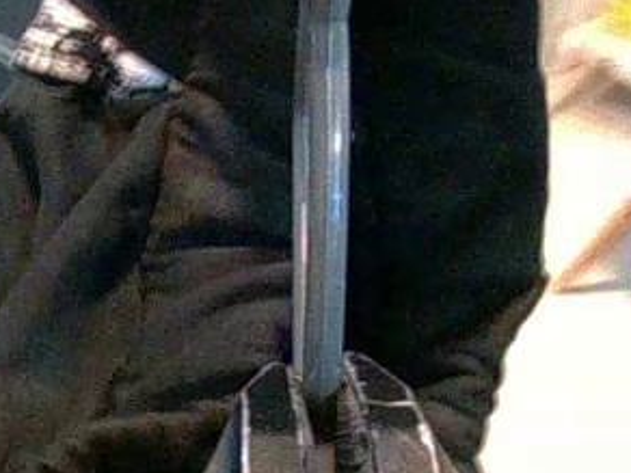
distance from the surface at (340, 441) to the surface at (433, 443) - 0.01 m
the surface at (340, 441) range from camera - 0.09 m
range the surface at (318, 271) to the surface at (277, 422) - 0.02 m
